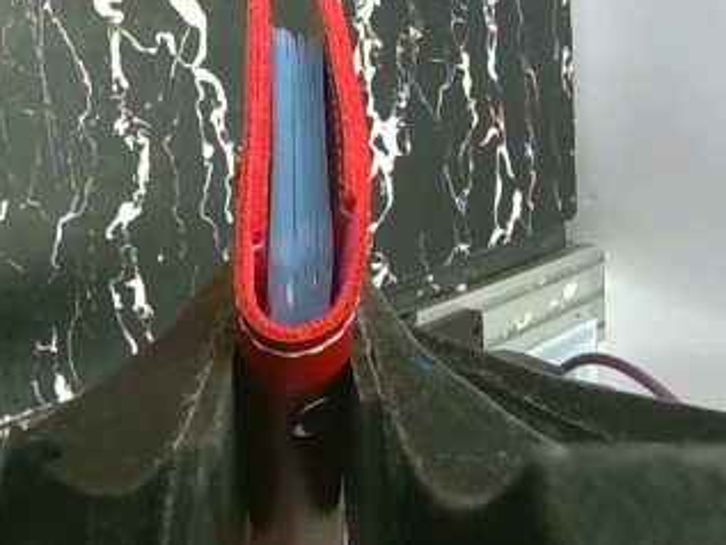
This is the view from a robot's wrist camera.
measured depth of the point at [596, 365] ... 790 millimetres
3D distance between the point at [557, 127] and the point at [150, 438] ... 676 millimetres
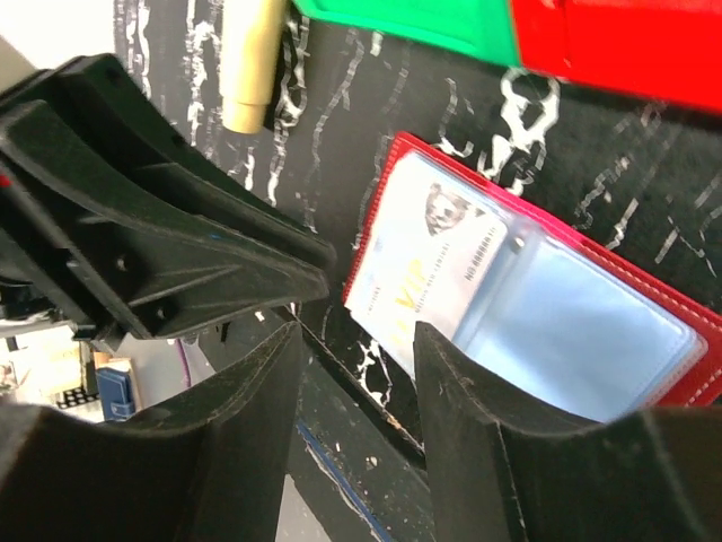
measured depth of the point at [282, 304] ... 192 millimetres
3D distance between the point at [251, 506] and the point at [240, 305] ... 117 millimetres
